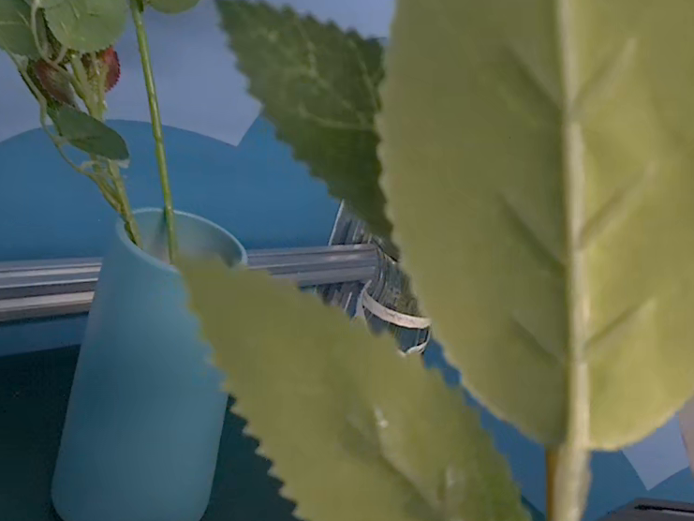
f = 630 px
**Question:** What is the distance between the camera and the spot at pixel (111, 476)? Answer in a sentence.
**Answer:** The range from the camera to the spot at pixel (111, 476) is 0.455 metres.

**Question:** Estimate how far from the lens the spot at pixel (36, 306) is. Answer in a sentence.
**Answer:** The camera's distance to the spot at pixel (36, 306) comes out to 0.567 metres.

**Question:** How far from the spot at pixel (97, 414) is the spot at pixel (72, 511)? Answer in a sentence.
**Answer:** The distance of the spot at pixel (72, 511) from the spot at pixel (97, 414) is about 0.077 metres.

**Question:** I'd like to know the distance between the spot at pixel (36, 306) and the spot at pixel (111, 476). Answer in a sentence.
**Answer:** Measured point to point, the spot at pixel (36, 306) and the spot at pixel (111, 476) are 0.162 metres apart.

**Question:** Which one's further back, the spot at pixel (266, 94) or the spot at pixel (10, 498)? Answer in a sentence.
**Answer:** In this photo, of the spot at pixel (266, 94) and the spot at pixel (10, 498), the more distant one is the spot at pixel (10, 498).

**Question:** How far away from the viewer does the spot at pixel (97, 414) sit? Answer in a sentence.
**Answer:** Seen from the camera, the spot at pixel (97, 414) lies at a depth of 0.444 metres.

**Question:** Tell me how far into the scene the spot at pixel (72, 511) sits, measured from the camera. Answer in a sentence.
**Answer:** The camera's distance to the spot at pixel (72, 511) comes out to 0.471 metres.

